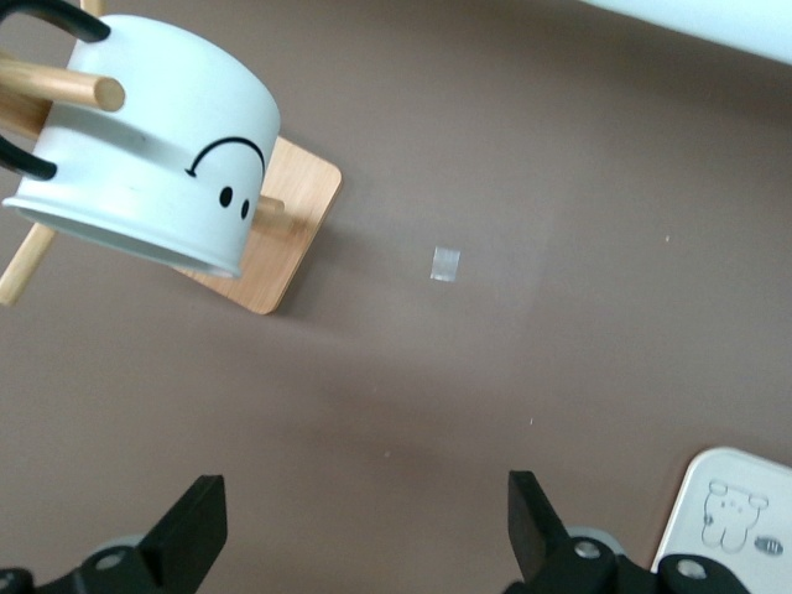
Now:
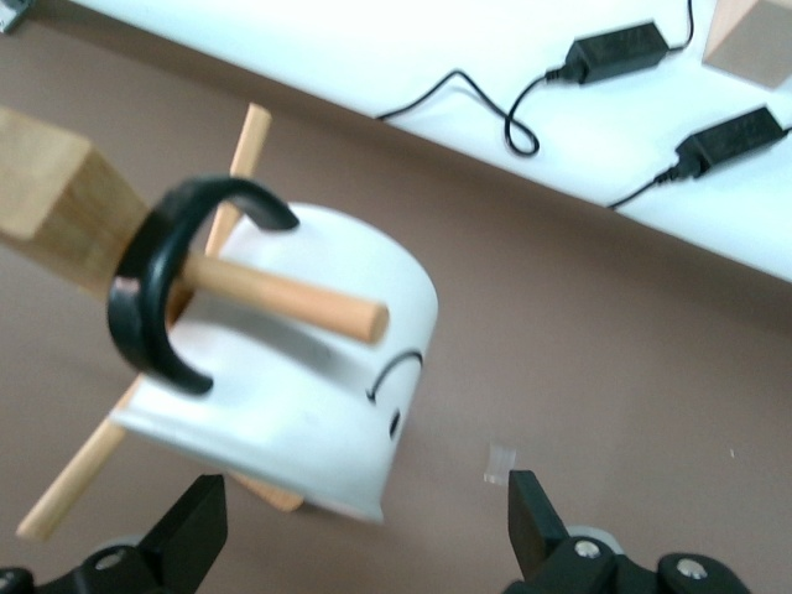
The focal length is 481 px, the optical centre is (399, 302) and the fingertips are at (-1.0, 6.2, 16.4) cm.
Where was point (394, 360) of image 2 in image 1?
[212, 144]
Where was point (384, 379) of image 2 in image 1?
[203, 159]
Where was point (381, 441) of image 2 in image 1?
[211, 207]
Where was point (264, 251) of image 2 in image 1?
[87, 59]
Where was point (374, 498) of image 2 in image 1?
[222, 256]
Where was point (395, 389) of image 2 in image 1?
[220, 169]
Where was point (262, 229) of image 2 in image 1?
[85, 41]
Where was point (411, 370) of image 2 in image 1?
[241, 155]
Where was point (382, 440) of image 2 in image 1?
[212, 207]
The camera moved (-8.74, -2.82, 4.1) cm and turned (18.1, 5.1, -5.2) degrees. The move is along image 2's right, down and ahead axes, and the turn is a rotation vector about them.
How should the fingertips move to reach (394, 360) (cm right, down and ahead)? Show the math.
Match in image 1: (212, 144)
Lens distortion: small
With the camera's turn undone = (212, 144) rotated by (-18.1, -5.1, 5.2) degrees = (181, 281)
Shift in x = 181 - 394 = -213 px
Pixels from centre = 181 - 399 = -218 px
Depth = (focal length * move right - pixels from centre * move ahead) / shift = (481 * (-8.74) - (-218) * 4.1) / (-213) = (-4203.94 - (-893.8)) / (-213) = -3310.14 / (-213) = 15.5 cm
Right of the camera = (x - centre x) * depth / focal length = (394 - 399) * 15.5 / 481 = -0.2 cm
Down from the camera = (y - centre y) * depth / focal length = (360 - 302) * 15.5 / 481 = 1.9 cm
From the fingertips = (right, down, depth) - fingertips = (-0.2, 1.9, 15.5) - (-1.0, 6.2, 16.4) = (0.8, -4.3, -0.9) cm
Is that point where the fingertips would close? no
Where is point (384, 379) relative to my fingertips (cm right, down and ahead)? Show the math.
Match in image 1: (203, 159)
Lens distortion: small
With the camera's turn undone = (203, 159) rotated by (-18.1, -5.1, 5.2) degrees = (169, 294)
Shift in x = 169 - 384 = -215 px
Pixels from centre = 169 - 399 = -230 px
Depth = (focal length * move right - pixels from centre * move ahead) / shift = (481 * (-8.74) - (-230) * 4.1) / (-215) = (-4203.94 - (-943)) / (-215) = -3260.94 / (-215) = 15.2 cm
Right of the camera = (x - centre x) * depth / focal length = (384 - 399) * 15.2 / 481 = -0.5 cm
Down from the camera = (y - centre y) * depth / focal length = (379 - 302) * 15.2 / 481 = 2.4 cm
From the fingertips = (right, down, depth) - fingertips = (-0.5, 2.4, 15.2) - (-1.0, 6.2, 16.4) = (0.5, -3.8, -1.2) cm
Is that point where the fingertips would close? no
